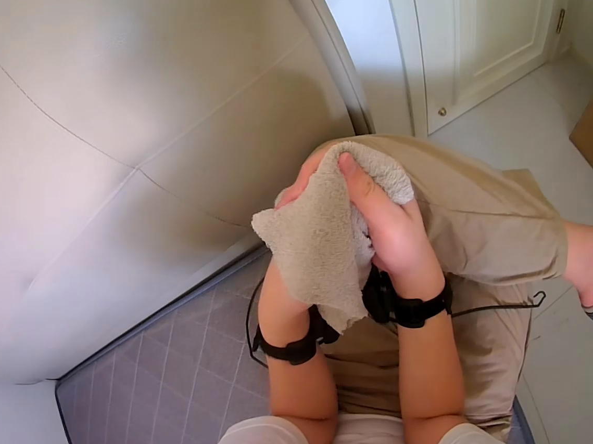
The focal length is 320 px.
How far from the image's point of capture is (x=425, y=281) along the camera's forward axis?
258 mm

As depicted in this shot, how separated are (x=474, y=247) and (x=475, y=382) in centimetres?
20.8

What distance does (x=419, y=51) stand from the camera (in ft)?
2.291

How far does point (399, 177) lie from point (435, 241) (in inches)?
7.65

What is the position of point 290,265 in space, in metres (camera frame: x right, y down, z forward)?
(-0.004, 0.030, 0.220)

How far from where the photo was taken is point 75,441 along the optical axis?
2.485 ft

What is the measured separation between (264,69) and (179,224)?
0.864 feet

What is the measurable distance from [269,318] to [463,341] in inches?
12.55

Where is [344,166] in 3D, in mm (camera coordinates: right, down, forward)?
(32, -37, 207)

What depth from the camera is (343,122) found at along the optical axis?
46.5 centimetres

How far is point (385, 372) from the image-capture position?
1.347ft

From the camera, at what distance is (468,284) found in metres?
0.425

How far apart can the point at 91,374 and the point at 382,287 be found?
3.249 feet

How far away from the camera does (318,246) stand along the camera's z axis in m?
0.207

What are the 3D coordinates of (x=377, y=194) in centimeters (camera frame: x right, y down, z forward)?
(5.6, -1.9, 21.7)

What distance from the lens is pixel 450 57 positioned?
0.738 m

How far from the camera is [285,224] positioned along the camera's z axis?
0.730 feet
